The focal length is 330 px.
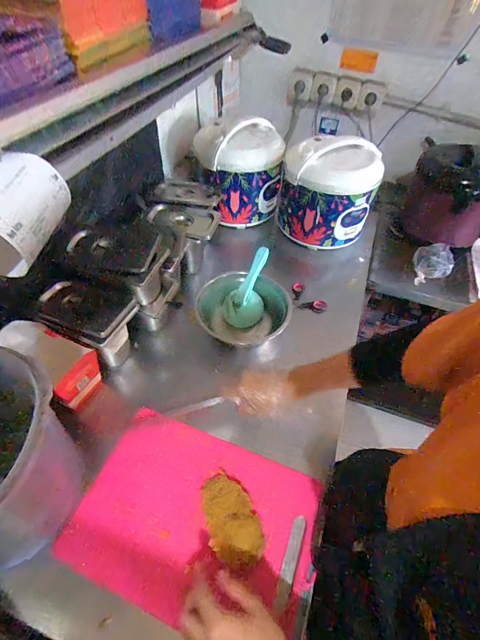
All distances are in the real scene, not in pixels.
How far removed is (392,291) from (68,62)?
0.967 metres

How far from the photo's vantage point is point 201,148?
905 millimetres

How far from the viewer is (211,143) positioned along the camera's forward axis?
905 millimetres

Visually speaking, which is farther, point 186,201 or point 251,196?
point 251,196

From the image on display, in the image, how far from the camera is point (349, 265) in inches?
39.80

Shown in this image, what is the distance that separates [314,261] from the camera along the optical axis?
0.992 m

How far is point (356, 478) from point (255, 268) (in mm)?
484

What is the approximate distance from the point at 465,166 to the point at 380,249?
1.223 feet

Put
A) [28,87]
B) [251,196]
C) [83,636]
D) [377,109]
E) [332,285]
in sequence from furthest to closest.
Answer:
[377,109] > [332,285] > [251,196] > [83,636] > [28,87]

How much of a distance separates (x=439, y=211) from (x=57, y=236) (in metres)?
1.096

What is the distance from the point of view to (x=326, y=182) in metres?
0.833

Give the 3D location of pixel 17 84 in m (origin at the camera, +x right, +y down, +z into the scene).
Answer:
(-0.199, -0.211, 0.292)

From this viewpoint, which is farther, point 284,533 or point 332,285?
point 332,285

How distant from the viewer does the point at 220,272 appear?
1.002m

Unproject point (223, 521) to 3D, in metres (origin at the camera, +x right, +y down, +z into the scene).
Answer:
(-0.024, 0.296, 0.478)

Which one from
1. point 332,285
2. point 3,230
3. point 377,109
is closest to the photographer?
point 3,230

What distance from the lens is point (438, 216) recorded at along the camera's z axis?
1.065m

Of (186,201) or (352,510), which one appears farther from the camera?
(186,201)

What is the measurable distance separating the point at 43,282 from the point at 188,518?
18.88 inches

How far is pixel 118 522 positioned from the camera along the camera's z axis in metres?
0.503

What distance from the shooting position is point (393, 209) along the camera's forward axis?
1.026 meters

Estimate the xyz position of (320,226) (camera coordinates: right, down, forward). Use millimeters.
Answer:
(225, -261, 906)

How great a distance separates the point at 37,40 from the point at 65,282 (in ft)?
1.293
